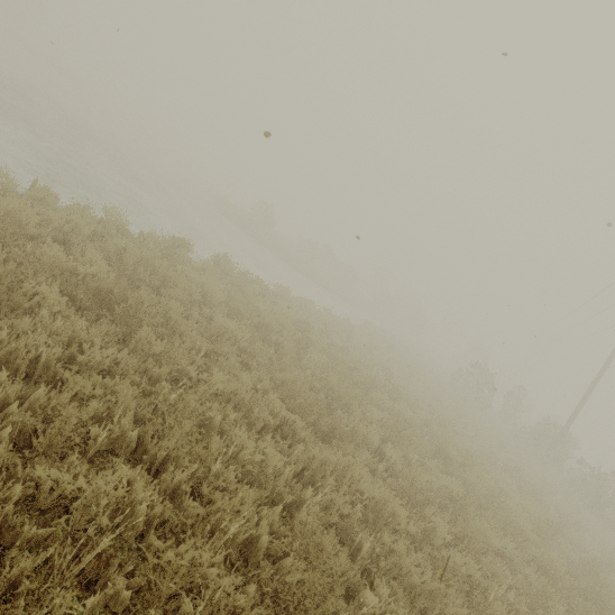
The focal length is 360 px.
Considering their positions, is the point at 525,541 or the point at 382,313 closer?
the point at 525,541

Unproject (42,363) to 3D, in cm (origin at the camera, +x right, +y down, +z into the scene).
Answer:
(-257, 54, 352)

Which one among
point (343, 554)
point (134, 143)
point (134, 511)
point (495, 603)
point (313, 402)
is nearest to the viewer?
point (134, 511)

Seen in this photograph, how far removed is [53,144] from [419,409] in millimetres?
15545

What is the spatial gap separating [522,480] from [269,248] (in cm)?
2189

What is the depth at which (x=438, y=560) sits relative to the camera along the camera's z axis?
5.01 m

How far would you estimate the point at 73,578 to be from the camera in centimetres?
245

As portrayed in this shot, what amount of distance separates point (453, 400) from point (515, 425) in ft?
32.8

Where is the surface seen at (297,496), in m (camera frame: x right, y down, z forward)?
(-0.11, 2.30, 4.40)

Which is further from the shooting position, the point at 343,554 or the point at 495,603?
the point at 495,603

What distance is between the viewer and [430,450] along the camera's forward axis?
328 inches

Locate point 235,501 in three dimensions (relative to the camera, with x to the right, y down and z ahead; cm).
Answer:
(-63, 169, 316)

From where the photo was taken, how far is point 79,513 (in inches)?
105

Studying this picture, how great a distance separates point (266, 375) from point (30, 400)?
148 inches

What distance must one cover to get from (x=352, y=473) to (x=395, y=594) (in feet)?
4.47

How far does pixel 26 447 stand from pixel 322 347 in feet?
27.7

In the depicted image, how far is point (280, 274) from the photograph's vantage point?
21941 millimetres

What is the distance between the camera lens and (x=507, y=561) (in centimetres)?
647

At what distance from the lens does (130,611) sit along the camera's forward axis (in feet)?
8.19

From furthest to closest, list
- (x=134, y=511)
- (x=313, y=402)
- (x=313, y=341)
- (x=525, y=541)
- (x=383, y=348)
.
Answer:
(x=383, y=348) > (x=313, y=341) > (x=525, y=541) > (x=313, y=402) > (x=134, y=511)

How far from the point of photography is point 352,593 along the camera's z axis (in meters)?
3.90

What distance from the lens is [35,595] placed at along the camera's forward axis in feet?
7.34

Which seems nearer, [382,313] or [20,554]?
[20,554]
